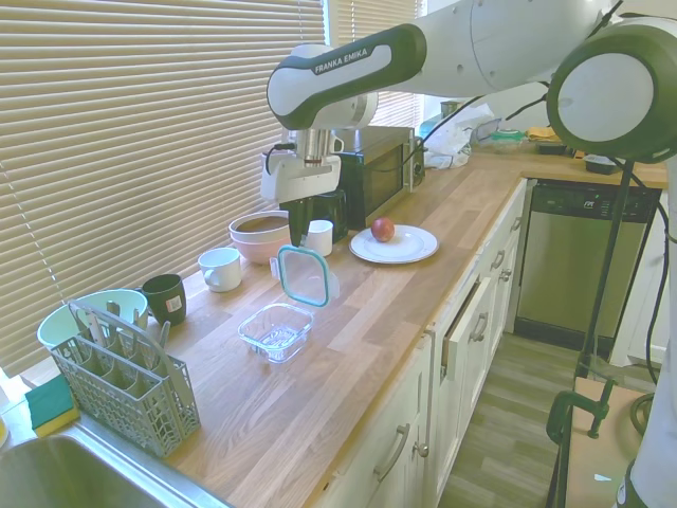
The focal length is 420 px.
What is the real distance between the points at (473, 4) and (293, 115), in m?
0.258
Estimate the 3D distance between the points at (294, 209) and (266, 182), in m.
0.098
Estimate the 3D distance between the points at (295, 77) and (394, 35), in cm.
15.0
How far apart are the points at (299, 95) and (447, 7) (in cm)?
20.8
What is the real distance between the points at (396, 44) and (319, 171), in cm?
34.4
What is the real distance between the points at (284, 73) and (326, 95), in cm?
7.8
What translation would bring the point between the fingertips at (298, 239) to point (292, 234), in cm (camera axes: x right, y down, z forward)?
-1.1, -1.0, -0.9
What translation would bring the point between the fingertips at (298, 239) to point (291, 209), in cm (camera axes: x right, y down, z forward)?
-1.0, -5.6, -3.6
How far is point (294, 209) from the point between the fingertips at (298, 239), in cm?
6.9
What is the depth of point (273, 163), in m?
0.685
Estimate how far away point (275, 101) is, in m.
0.586
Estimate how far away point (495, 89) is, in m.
0.480
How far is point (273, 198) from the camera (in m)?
0.698
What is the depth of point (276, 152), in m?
0.690
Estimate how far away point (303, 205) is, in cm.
78.1
